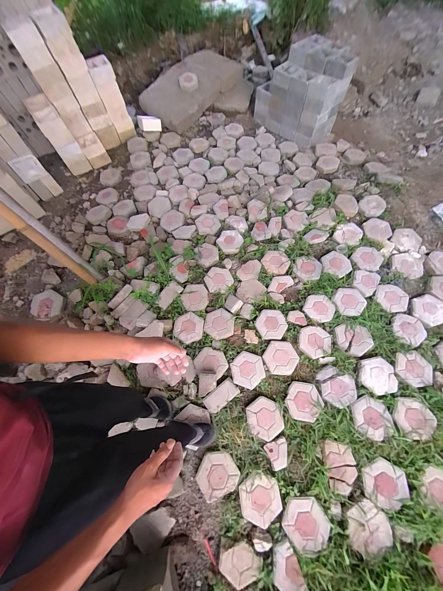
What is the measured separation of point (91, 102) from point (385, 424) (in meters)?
3.098

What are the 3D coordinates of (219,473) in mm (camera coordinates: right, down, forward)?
(-10, 894, 1047)

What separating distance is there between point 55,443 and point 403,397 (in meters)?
1.573

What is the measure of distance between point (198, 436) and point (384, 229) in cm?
196.1

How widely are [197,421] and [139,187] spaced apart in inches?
77.48

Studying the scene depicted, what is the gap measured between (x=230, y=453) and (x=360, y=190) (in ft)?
7.557

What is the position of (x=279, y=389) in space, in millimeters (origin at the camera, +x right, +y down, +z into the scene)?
(350, 565, 1254)

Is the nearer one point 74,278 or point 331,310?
point 331,310

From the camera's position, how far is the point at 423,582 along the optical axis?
858 mm

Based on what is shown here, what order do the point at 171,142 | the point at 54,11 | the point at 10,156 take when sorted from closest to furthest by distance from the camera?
the point at 54,11 → the point at 10,156 → the point at 171,142

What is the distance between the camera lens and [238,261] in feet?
5.367

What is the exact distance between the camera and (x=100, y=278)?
156.4 centimetres

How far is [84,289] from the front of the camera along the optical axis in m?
1.519

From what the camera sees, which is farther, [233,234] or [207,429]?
[233,234]

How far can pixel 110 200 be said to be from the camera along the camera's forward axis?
6.268 ft

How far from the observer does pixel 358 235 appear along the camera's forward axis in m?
1.645

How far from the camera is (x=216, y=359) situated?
52.21 inches

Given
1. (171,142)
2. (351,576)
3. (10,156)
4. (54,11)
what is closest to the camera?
(351,576)

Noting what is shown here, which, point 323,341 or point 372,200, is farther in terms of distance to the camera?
point 372,200

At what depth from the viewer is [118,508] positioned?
0.342 m

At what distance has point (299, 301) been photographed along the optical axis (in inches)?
58.61

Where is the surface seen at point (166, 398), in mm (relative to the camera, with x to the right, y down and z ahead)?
(-328, 612, 1235)

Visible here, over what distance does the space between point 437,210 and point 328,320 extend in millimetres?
1491
